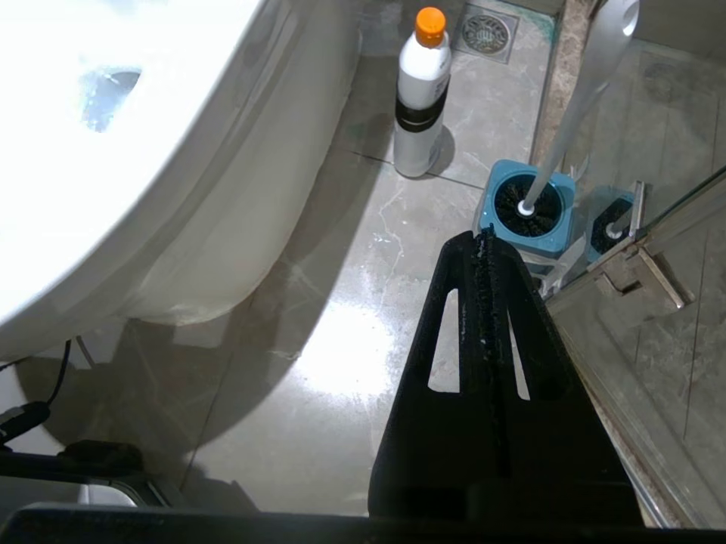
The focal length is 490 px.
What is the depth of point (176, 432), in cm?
60.4
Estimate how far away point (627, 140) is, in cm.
74.7
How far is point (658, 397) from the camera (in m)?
0.63
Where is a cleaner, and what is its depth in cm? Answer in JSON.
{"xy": [426, 51], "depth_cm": 51.4}
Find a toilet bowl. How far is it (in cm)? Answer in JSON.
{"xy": [144, 112], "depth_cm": 29.1}
